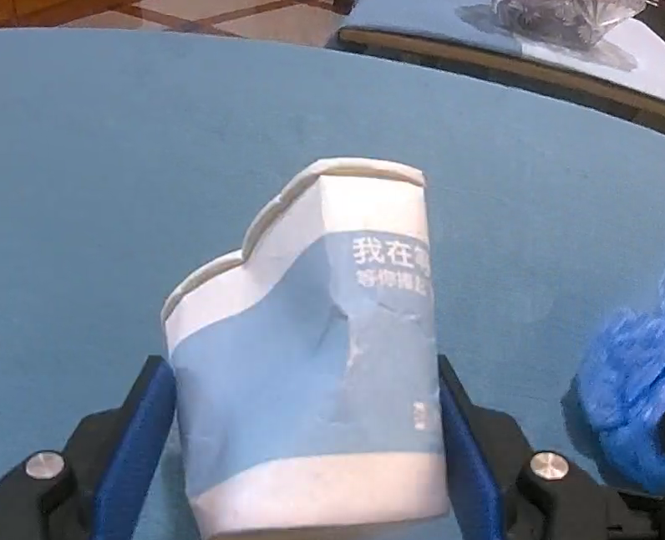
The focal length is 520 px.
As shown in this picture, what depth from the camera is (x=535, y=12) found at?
1.851ft

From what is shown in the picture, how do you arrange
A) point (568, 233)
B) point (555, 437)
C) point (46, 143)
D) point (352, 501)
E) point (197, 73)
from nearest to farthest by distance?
1. point (352, 501)
2. point (555, 437)
3. point (568, 233)
4. point (46, 143)
5. point (197, 73)

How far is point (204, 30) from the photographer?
6.688 feet

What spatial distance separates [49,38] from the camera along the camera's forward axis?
495mm

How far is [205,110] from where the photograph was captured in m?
0.366

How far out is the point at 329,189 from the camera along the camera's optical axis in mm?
104

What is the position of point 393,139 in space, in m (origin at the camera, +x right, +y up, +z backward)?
(0.043, 0.091, -0.351)

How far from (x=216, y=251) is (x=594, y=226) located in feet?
0.756

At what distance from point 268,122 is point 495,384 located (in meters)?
0.242

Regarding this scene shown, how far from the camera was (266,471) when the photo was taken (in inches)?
3.28

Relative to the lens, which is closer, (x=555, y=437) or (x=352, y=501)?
(x=352, y=501)

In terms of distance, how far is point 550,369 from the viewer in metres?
0.216

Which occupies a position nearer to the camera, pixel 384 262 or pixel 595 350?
pixel 384 262

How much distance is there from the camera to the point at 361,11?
607 mm

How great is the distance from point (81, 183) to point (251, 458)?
261 millimetres

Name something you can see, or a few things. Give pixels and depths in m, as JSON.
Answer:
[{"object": "crumpled paper cup", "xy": [308, 363], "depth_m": 0.091}]

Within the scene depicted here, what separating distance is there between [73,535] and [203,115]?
33.9cm

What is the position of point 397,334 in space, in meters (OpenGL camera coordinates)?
(0.012, -0.012, -0.093)
